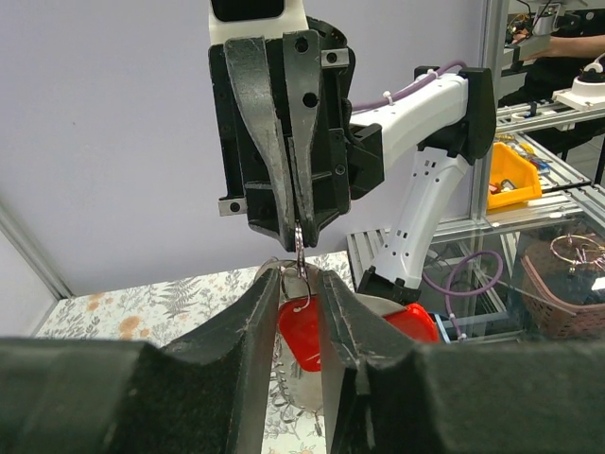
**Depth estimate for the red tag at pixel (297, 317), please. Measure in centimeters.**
approximately 15.1 cm

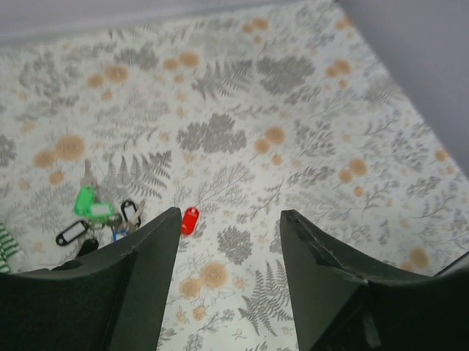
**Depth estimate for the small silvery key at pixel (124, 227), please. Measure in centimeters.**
approximately 43.4 cm

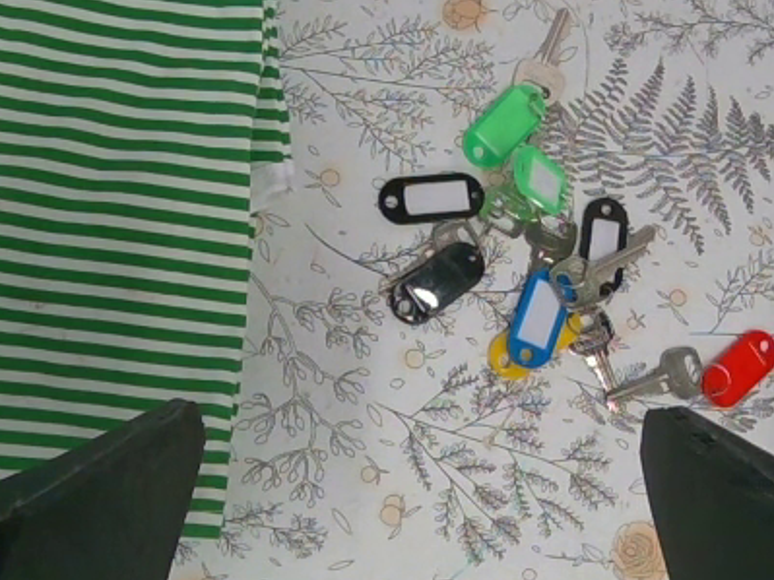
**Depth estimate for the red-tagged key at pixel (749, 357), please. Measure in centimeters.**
approximately 36.8 cm

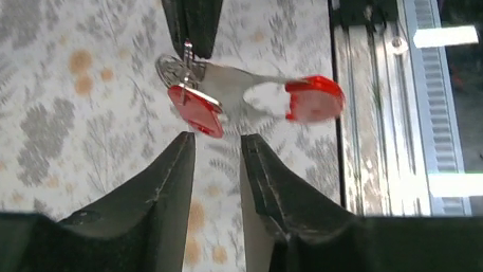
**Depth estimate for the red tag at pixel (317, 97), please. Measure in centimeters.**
approximately 19.6 cm

